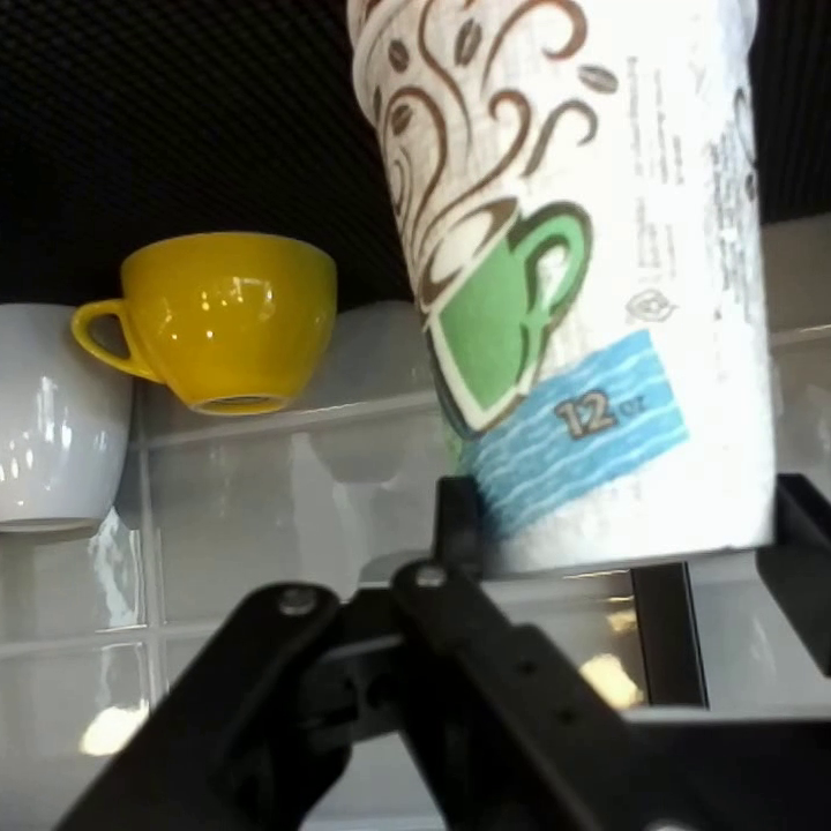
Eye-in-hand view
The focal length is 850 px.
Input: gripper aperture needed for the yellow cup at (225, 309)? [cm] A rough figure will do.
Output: 9
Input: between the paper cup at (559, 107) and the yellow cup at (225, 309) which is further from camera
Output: yellow cup
